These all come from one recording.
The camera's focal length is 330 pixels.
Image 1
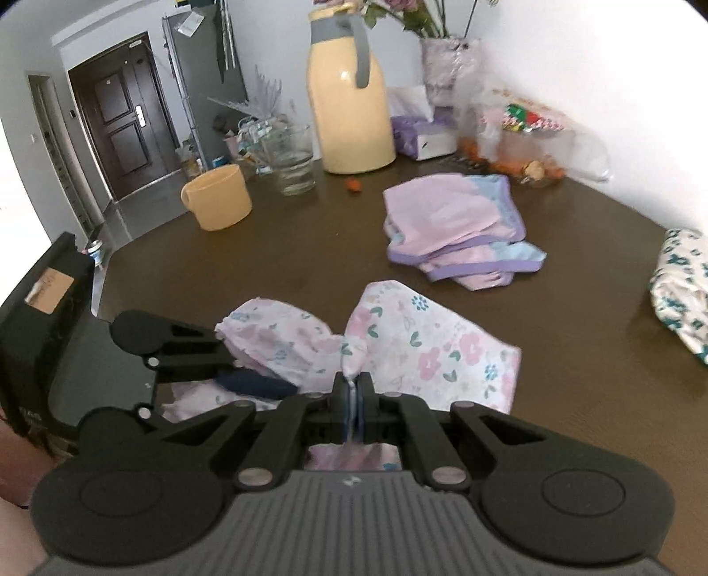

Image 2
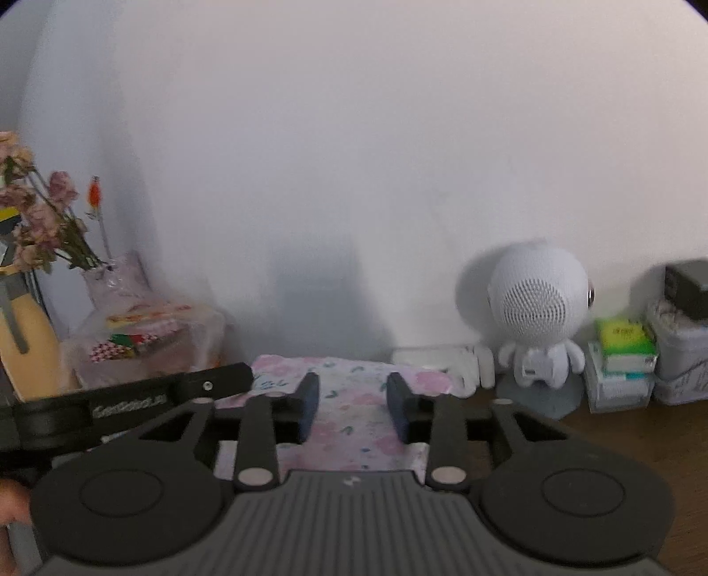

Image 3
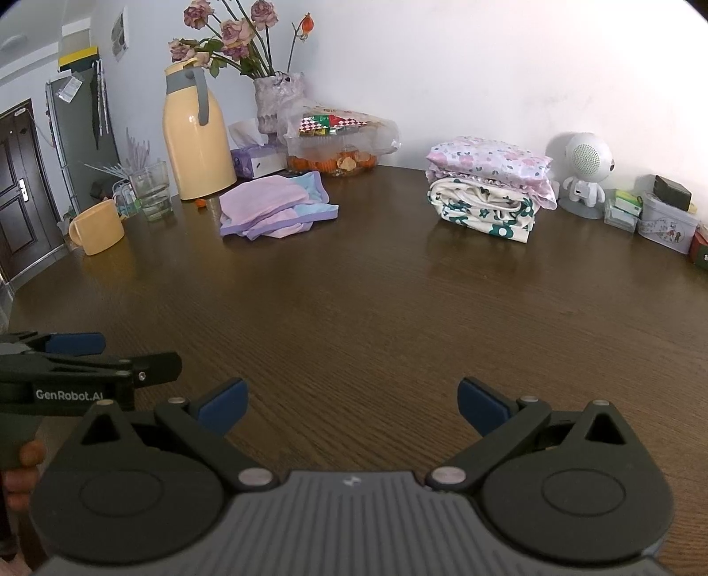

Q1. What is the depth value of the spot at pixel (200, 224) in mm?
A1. 509mm

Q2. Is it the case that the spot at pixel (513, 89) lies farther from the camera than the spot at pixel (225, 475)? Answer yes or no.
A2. yes

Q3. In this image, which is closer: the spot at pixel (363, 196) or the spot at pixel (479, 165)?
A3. the spot at pixel (479, 165)

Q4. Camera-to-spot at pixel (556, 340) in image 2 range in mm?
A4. 215mm

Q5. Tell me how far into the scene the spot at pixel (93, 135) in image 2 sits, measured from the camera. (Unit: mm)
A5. 535mm

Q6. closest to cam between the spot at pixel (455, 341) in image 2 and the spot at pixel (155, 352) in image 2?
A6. the spot at pixel (455, 341) in image 2

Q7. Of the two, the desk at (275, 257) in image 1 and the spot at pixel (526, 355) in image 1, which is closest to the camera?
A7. the spot at pixel (526, 355) in image 1

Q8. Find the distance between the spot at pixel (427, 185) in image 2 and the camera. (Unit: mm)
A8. 286mm

